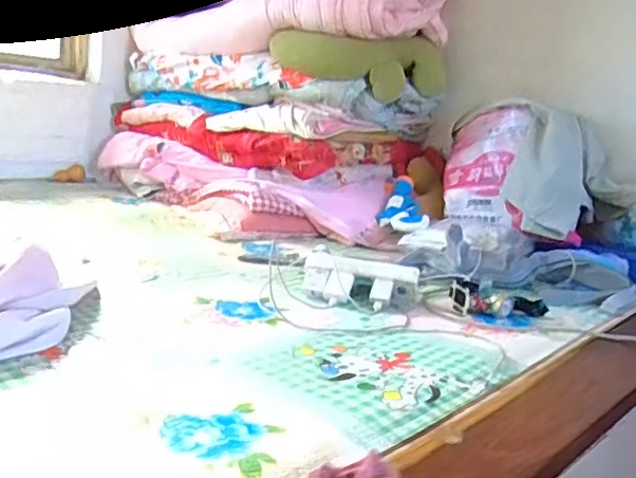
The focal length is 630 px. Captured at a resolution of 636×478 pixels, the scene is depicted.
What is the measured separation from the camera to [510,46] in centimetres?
193.7

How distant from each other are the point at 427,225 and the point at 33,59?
4.927 ft

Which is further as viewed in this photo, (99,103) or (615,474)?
(99,103)

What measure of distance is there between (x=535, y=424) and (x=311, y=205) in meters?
1.073

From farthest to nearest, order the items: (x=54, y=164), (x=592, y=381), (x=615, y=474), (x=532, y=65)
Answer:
(x=54, y=164), (x=532, y=65), (x=615, y=474), (x=592, y=381)

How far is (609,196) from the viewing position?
59.70 inches

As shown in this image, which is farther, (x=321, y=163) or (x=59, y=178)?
(x=59, y=178)

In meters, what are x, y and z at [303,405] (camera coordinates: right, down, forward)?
(-0.017, 0.201, 0.761)

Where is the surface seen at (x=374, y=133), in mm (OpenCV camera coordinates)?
(162, -300, 1803)

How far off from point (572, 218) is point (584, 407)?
2.616ft

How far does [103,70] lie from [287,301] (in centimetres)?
140.7

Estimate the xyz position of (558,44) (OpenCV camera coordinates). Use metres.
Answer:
(0.693, -0.559, 1.818)

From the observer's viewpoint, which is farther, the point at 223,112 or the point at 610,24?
the point at 223,112

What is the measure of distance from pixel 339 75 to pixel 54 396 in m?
1.181

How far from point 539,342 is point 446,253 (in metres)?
0.392

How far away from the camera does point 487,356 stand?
0.957m

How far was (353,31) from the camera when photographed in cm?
164.0

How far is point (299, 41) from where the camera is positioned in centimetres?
171.5

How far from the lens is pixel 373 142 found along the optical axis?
5.955 ft

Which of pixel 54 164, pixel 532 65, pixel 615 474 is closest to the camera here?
pixel 615 474

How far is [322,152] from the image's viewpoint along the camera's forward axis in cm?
171.5

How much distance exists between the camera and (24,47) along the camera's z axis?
7.050 feet

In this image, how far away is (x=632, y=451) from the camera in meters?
1.103
